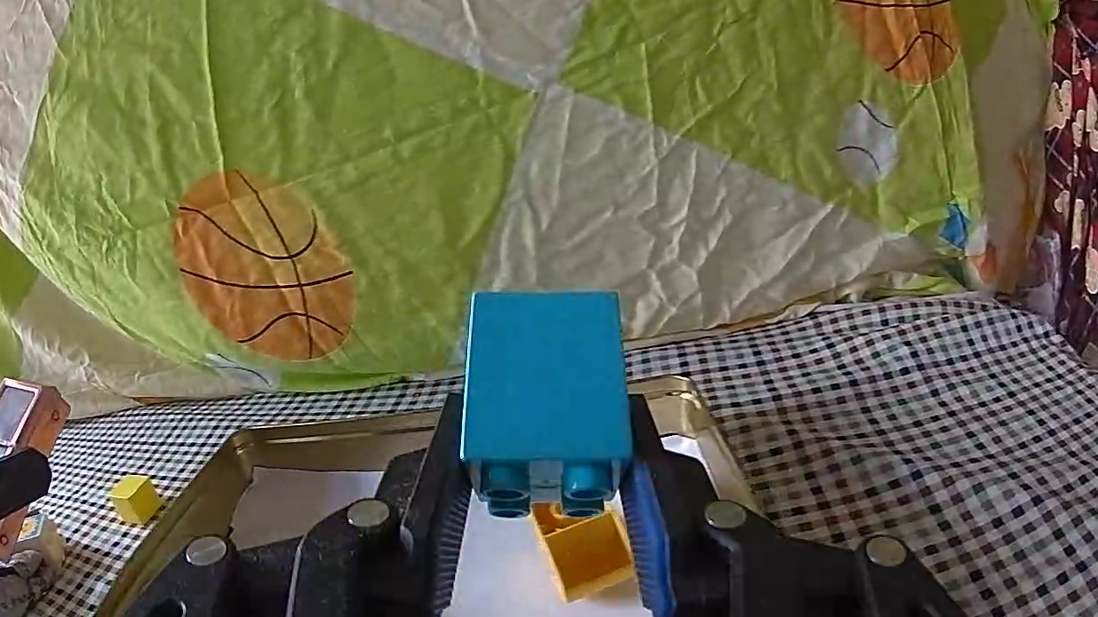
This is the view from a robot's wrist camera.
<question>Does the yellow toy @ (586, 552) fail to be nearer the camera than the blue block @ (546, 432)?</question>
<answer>Yes.</answer>
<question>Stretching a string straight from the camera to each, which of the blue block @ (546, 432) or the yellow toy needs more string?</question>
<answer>The yellow toy.</answer>
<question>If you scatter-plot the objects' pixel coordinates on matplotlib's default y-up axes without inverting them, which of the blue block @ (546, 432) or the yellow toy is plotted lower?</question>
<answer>The blue block.</answer>
